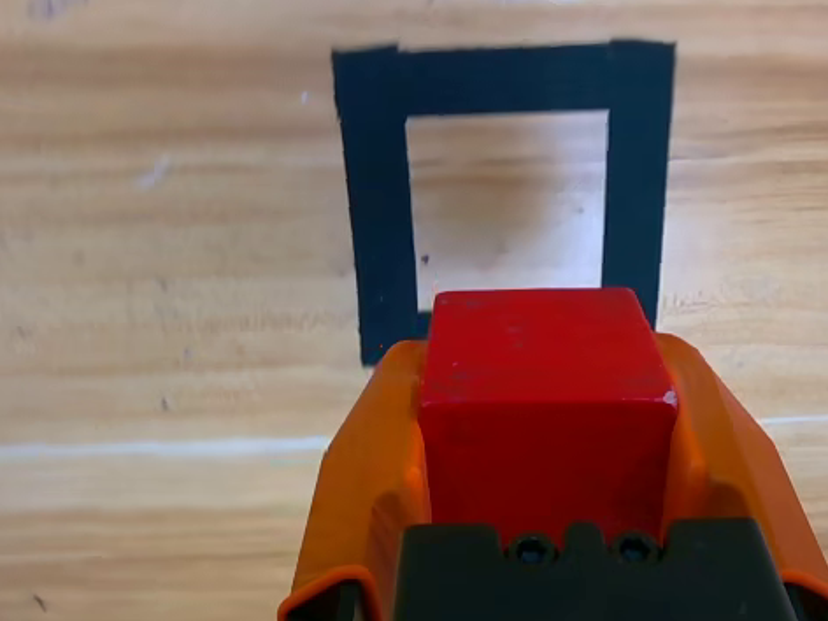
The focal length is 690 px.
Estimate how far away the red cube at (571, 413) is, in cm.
11.1
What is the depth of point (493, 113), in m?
0.21
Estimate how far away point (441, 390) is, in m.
0.11
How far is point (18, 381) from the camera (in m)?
0.24
